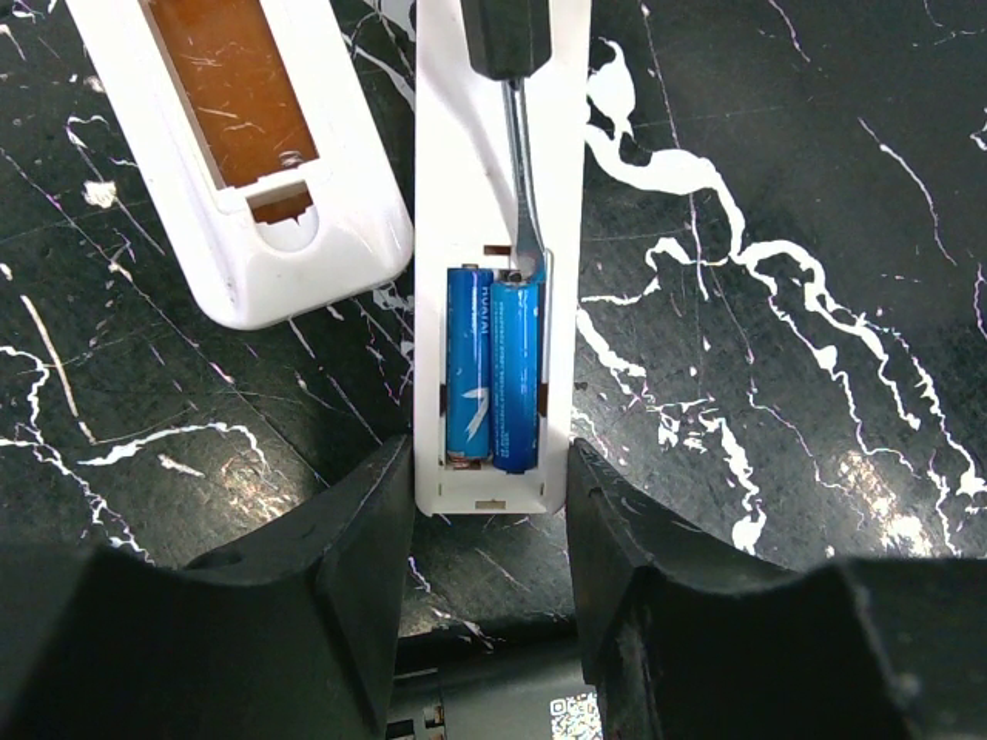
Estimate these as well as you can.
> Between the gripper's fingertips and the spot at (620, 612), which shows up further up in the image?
The gripper's fingertips.
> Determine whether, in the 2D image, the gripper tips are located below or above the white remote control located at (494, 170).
Below.
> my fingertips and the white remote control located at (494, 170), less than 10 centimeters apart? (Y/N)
Y.
